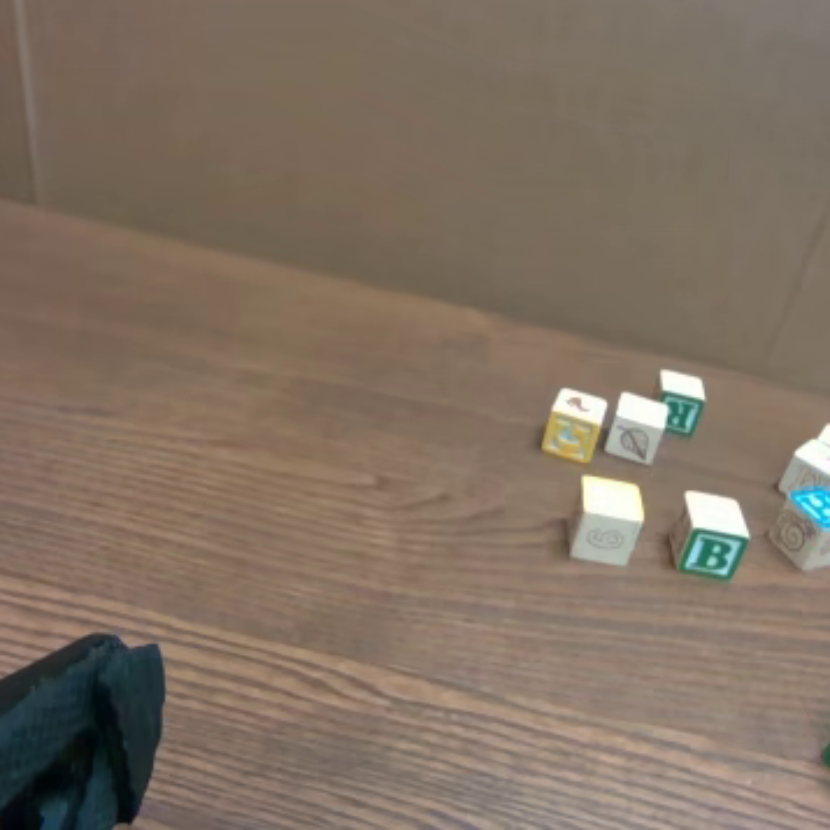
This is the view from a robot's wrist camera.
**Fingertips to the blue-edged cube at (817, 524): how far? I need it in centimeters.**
35.3 centimeters

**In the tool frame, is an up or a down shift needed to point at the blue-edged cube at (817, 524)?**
down

